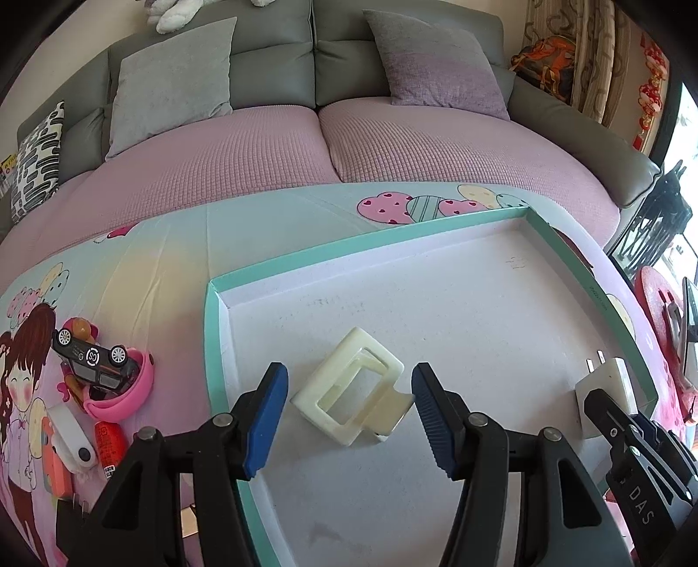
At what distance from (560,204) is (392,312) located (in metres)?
0.474

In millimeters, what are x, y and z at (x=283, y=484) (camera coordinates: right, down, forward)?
(-34, 97, 115)

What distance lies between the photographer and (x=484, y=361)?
0.503 ft

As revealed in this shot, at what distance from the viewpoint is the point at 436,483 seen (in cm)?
11.4

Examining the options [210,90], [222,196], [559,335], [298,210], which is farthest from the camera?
[210,90]

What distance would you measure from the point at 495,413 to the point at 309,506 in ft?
0.388

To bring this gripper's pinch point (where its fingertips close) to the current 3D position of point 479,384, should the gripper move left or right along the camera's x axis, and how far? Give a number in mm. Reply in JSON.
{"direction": "right", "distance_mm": 81}

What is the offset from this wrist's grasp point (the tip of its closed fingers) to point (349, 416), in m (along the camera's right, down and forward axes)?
(0.001, 0.028, 0.006)

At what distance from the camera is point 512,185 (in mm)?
349

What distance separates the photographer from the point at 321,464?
0.122m

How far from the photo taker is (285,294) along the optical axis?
18.3cm

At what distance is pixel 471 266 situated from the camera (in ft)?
0.653

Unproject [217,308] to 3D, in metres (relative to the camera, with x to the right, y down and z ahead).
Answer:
(-0.081, 0.005, 0.154)

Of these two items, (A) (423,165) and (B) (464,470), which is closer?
(B) (464,470)

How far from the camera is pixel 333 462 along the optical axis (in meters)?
0.123

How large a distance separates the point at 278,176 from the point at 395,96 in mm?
458

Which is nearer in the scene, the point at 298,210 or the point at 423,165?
the point at 298,210

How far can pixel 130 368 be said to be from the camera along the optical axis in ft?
0.391

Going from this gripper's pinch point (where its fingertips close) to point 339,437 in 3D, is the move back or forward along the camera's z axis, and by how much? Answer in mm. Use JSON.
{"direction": "back", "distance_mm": 21}

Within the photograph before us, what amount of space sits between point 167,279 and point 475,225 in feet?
0.886

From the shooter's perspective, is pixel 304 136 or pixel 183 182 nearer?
pixel 183 182

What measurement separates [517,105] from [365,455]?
1139mm

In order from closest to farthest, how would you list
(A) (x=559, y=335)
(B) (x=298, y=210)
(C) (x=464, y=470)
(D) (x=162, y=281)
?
(C) (x=464, y=470)
(A) (x=559, y=335)
(D) (x=162, y=281)
(B) (x=298, y=210)

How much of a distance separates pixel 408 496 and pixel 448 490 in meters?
0.023

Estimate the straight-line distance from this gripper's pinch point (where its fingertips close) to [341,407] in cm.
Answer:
2.6

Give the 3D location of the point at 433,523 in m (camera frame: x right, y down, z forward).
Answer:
(0.046, 0.118, 0.100)

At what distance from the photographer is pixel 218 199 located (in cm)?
30.5
